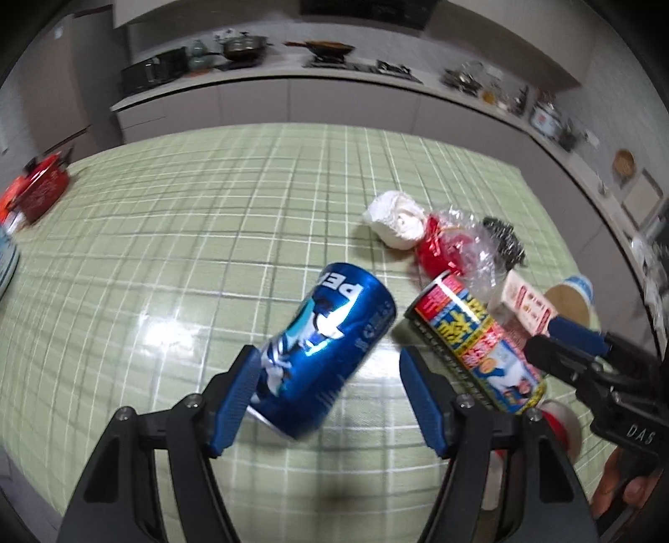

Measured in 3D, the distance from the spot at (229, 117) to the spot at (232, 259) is 1.57 meters.
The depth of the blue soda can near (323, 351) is 0.13 meters.
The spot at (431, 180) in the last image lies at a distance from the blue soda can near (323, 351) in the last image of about 0.32 meters.
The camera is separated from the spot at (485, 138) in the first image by 1.30 meters.
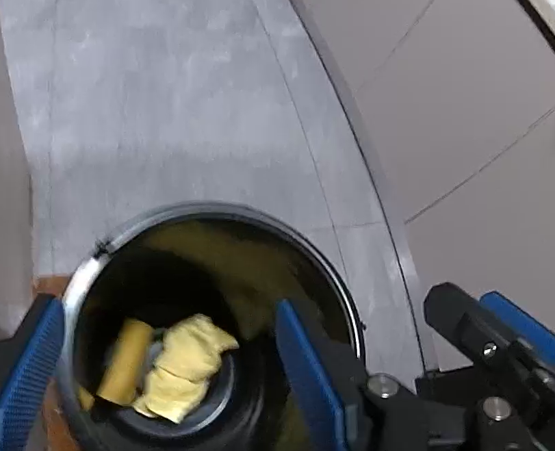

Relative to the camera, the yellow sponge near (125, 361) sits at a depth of 0.43 meters.
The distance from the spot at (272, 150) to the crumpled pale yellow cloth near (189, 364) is 0.91 meters.
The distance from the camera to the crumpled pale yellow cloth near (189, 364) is 0.45 meters.
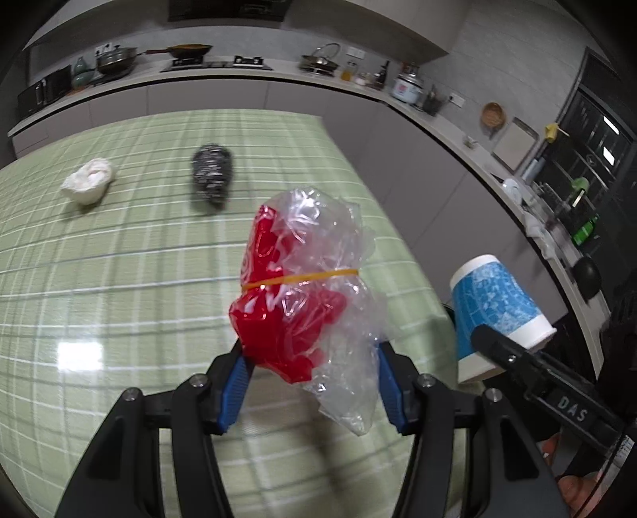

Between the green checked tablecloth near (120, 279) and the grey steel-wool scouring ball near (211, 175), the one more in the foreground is the green checked tablecloth.
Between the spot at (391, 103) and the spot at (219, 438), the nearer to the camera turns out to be the spot at (219, 438).
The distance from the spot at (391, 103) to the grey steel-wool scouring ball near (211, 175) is 1.78 meters.
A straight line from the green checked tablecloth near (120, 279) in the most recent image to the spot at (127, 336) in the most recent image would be 0.06 meters long.
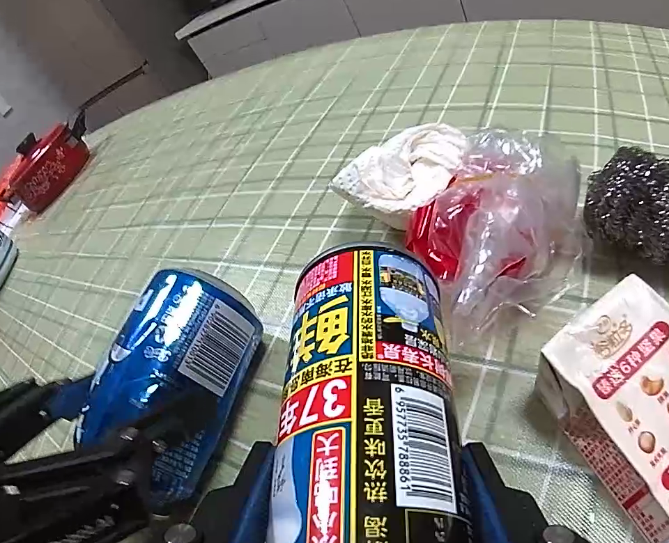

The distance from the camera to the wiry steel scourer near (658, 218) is 0.13 meters.
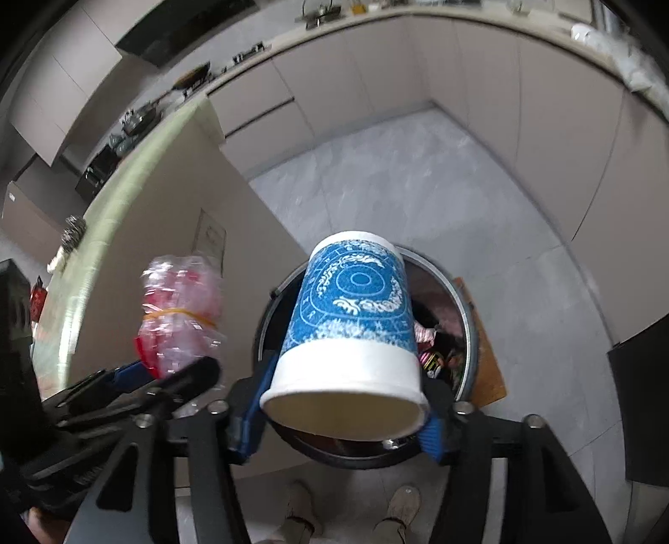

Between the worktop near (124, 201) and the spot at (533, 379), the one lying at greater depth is the spot at (533, 379).
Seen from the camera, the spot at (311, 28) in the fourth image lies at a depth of 1.61 meters.
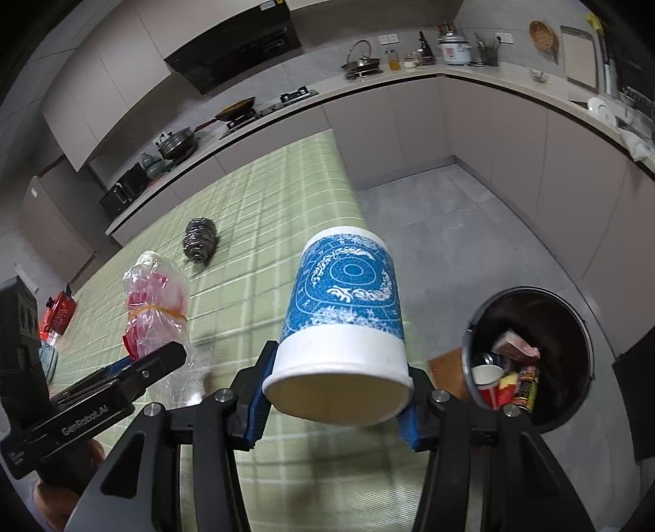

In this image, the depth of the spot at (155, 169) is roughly 1.65 meters.
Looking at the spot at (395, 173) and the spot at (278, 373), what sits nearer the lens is the spot at (278, 373).
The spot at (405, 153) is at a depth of 1.62 meters.
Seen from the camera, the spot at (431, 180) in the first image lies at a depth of 0.34 meters.
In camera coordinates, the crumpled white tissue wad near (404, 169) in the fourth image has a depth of 0.22 meters.
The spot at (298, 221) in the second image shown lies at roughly 1.21 meters from the camera.
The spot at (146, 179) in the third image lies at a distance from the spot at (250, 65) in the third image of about 1.51 meters.
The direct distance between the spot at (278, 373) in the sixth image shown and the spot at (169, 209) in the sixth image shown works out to 2.10 meters.
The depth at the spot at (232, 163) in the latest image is 1.49 meters.
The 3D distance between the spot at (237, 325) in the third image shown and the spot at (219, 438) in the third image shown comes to 0.09 meters.
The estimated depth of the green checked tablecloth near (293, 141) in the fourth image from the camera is 0.35 meters.
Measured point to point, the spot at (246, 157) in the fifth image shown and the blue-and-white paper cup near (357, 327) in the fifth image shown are 1.94 meters apart.
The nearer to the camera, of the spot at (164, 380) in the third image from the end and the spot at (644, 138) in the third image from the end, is the spot at (164, 380) in the third image from the end.
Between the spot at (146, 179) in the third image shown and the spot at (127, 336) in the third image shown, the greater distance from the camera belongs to the spot at (146, 179) in the third image shown.
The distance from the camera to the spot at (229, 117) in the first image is 1.29 meters.
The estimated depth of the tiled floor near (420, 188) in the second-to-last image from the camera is 1.21 meters.
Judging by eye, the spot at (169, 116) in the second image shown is 1.18 meters from the camera.
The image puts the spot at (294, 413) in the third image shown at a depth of 0.15 meters.
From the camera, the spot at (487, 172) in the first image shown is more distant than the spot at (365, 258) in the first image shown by 0.15 meters.
